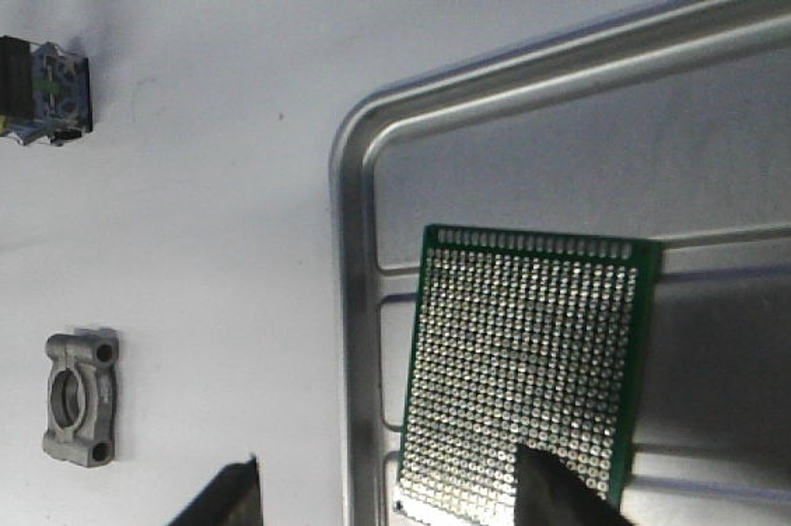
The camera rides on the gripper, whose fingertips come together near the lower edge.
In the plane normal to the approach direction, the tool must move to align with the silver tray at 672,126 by 63 millimeters right and 58 millimeters up.
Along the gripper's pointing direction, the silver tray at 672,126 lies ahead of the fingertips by 57 millimeters.
